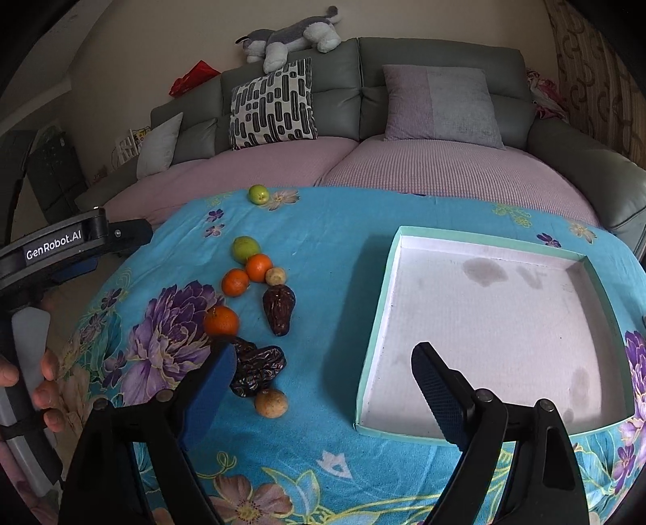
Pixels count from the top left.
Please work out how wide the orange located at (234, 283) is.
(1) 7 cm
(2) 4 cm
(2) 4 cm

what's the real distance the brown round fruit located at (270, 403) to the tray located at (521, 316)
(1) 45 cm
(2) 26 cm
(2) 26 cm

